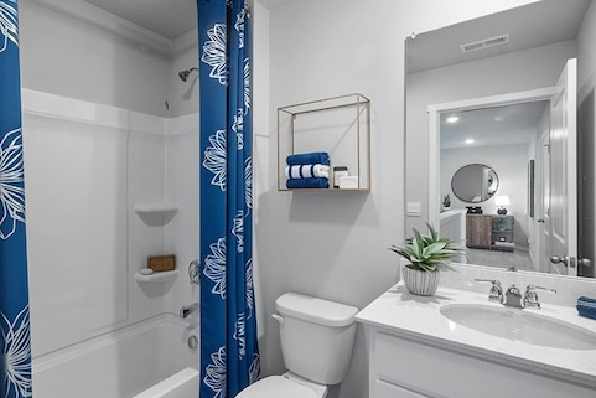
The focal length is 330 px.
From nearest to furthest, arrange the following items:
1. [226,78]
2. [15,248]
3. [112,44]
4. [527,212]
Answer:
[15,248]
[527,212]
[226,78]
[112,44]

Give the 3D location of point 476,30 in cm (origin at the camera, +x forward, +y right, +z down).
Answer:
(149, 76, -73)

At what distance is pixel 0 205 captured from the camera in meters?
0.86

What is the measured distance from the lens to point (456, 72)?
1.56 m

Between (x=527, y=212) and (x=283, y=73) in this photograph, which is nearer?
(x=527, y=212)

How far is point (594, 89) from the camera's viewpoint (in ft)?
4.27

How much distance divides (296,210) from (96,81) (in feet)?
5.12

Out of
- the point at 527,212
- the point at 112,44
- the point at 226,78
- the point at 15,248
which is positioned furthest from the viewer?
the point at 112,44

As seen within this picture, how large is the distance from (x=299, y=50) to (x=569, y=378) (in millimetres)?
1812

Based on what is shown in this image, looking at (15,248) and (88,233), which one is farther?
(88,233)

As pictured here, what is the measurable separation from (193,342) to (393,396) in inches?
53.9

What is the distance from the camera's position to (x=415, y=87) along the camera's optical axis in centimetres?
162

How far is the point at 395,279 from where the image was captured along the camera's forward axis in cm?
167

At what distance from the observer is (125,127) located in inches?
82.6

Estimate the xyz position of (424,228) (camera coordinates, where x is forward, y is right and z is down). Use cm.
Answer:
(162, 58, 14)

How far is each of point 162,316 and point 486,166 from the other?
2.23 m

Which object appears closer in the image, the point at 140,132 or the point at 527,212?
the point at 527,212

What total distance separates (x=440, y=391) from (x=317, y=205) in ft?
3.33

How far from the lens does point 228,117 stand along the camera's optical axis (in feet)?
5.80

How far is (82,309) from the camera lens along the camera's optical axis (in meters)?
1.87

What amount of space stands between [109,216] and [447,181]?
6.51ft

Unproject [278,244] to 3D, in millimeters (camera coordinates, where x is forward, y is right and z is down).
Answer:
(2010, -135, 279)

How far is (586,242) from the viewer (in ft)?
4.38
